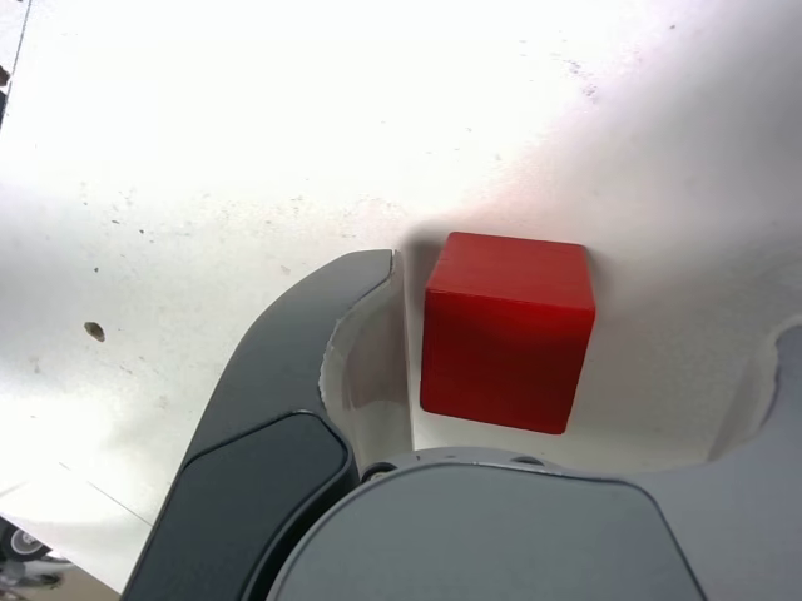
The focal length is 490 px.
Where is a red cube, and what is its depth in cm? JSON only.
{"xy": [506, 332], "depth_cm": 11.9}
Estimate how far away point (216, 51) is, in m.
0.14
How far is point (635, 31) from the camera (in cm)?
11.6
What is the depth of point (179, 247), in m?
0.18
